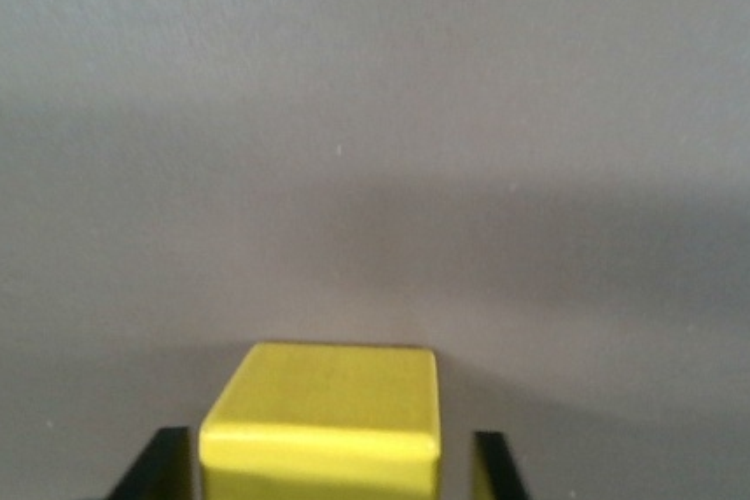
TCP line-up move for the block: 0.1 in left; 0.8 in up
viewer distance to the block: 5.3 in
